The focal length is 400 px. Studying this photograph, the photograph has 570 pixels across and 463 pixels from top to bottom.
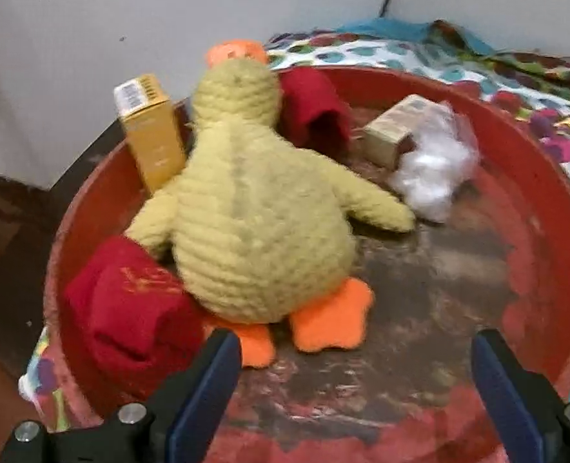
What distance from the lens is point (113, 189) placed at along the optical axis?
27.8cm

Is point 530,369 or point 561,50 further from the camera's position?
point 561,50

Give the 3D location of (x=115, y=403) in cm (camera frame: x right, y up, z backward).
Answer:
(-9.2, -8.8, -18.1)

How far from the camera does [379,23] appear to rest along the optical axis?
0.408 metres

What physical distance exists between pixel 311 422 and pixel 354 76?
0.268 m

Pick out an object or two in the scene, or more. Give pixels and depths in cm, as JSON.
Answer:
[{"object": "yellow plush duck", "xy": [252, 219], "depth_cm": 16.7}]

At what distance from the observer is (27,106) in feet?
2.946

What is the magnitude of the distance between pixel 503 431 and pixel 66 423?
0.221 metres

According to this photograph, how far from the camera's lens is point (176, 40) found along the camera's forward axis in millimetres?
568

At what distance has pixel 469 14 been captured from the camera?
0.369 m

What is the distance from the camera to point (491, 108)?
0.257m

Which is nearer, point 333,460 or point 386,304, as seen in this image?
point 333,460

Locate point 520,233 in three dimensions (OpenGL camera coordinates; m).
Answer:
(0.151, -0.002, -0.225)

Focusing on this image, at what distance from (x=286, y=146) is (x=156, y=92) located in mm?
92

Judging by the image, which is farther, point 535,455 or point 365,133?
point 365,133

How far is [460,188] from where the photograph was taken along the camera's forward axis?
0.258 m

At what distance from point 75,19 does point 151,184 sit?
61.0 cm

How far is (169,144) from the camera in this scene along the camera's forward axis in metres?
0.239
